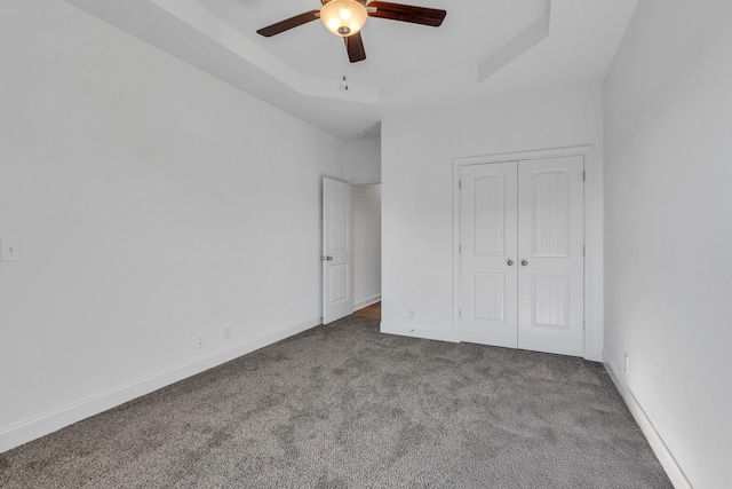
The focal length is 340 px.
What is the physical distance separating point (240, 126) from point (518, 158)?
9.22ft

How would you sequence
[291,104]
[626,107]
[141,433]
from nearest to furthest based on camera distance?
1. [141,433]
2. [626,107]
3. [291,104]

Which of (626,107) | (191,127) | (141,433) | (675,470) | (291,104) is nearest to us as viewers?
(675,470)

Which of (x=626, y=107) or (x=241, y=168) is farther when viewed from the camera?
(x=241, y=168)

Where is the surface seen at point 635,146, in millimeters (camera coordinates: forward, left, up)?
(2211, -1728, 631)

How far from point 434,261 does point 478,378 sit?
4.62 feet

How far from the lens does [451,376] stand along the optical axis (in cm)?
289

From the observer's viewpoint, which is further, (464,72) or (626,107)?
(464,72)

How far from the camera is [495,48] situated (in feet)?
9.62

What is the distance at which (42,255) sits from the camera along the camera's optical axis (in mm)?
2057

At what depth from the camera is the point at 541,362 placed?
3.19 meters

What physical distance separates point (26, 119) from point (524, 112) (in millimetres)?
3911

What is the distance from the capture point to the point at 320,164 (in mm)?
4629

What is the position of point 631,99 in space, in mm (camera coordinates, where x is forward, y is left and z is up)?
(2297, -1772, 968)

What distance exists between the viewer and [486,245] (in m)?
3.68

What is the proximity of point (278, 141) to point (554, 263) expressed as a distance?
319 cm

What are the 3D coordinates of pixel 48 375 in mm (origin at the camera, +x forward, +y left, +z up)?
(2072, 1908, -784)

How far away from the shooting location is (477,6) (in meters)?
2.40

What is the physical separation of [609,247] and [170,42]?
12.8 ft

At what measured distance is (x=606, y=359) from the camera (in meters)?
3.04

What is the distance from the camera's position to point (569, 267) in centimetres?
335

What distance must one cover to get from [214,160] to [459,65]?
2.45 metres

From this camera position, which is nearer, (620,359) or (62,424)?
(62,424)
